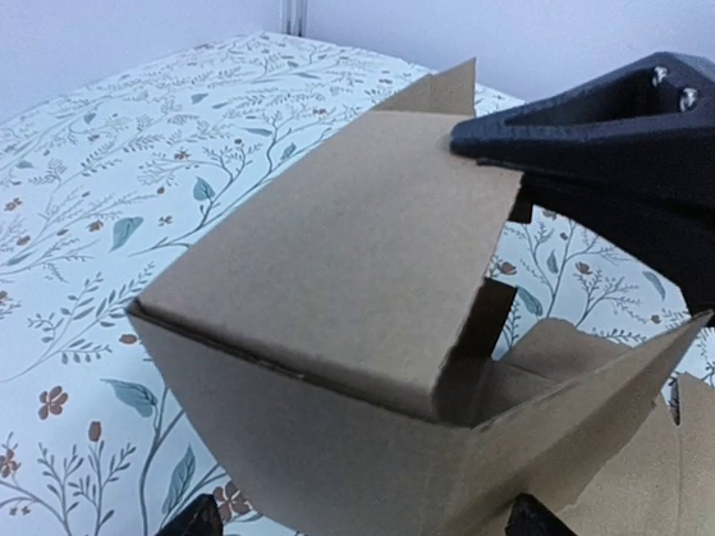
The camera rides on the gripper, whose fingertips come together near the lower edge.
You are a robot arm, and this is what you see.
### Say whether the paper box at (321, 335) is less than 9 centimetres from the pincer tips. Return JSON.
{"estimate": true}

